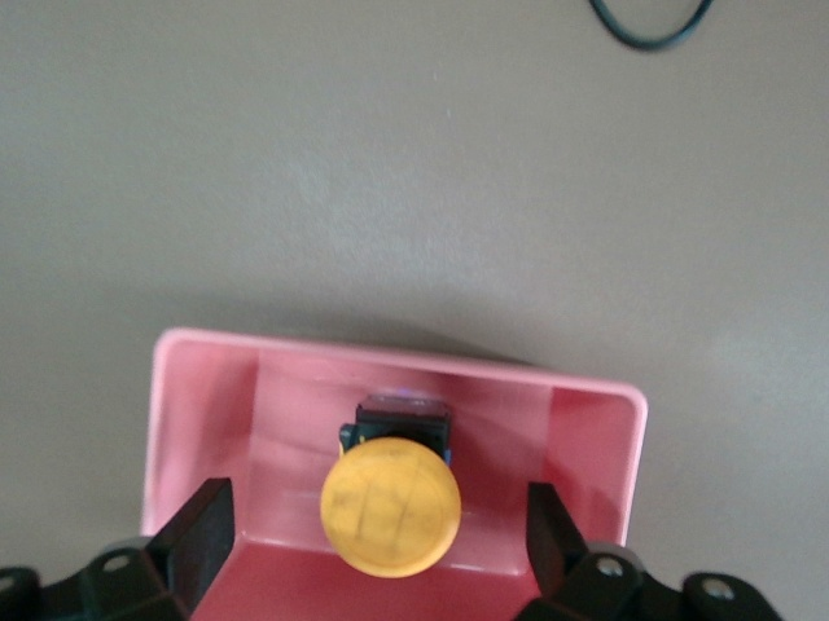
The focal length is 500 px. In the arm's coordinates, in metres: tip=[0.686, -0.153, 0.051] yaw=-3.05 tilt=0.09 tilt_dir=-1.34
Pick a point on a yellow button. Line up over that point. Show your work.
Yellow button: at (389, 505)
Where the gripper would land: (384, 494)
Offset right in the picture ≈ 0.003 m
Offset up in the picture ≈ 0.009 m (measured parallel to the ground, though from here the point appears below the landing spot)
Picture right, in the arm's axes = (cos(yaw), sin(yaw)) = (cos(-3.05), sin(-3.05)) = (-0.996, -0.091)
Picture up, in the arm's axes = (-sin(yaw), cos(yaw)) = (0.091, -0.996)
Move = offset right × picture right + offset up × picture up = 0.003 × (-0.996, -0.091) + 0.009 × (0.091, -0.996) = (-0.002, -0.009) m
Goal = tip + move = (0.686, -0.153) + (-0.002, -0.009) = (0.684, -0.162) m
Length of the move = √((-0.002)² + (-0.009)²) = 0.009 m
Lined up before moving (within 0.02 m)? 0.009 < 0.02, so yes
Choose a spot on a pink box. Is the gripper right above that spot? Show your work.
Pink box: at (194, 388)
Where the gripper would land: (384, 494)
Offset right in the picture ≈ -0.062 m
Offset up in the picture ≈ 0.036 m
Picture right, in the arm's axes = (cos(yaw), sin(yaw)) = (cos(-3.05), sin(-3.05)) = (-0.996, -0.091)
Picture up, in the arm's axes = (-sin(yaw), cos(yaw)) = (0.091, -0.996)
Move = offset right × picture right + offset up × picture up = -0.062 × (-0.996, -0.091) + 0.036 × (0.091, -0.996) = (0.065, -0.030) m
Goal = tip + move = (0.686, -0.153) + (0.065, -0.030) = (0.751, -0.183) m
Length of the move = √(0.065² + (-0.030)²) = 0.072 m
Lined up (within 0.02 m)? 0.072 ≥ 0.02, so no
